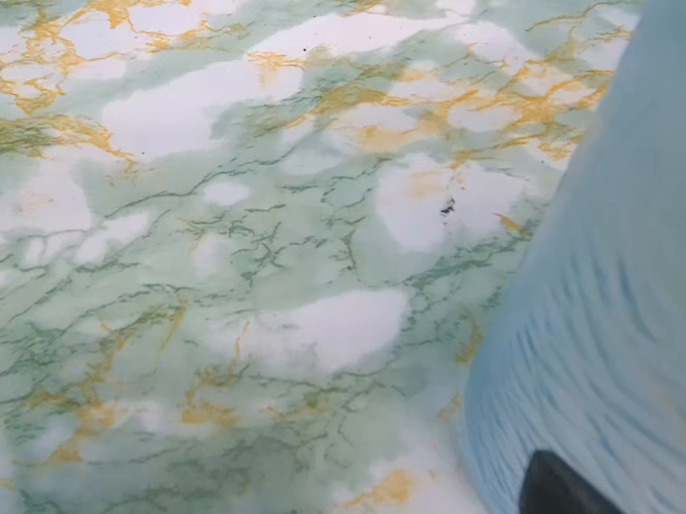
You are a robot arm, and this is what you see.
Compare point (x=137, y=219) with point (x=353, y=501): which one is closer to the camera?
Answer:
Point (x=353, y=501).
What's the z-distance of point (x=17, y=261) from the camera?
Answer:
Around 7.4 in.
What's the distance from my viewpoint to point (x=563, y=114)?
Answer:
Around 10.1 in.
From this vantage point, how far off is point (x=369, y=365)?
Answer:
Around 7.4 in.
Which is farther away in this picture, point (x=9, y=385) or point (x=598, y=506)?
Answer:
Point (x=9, y=385).
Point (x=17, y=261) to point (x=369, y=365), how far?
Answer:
Around 5.0 in.
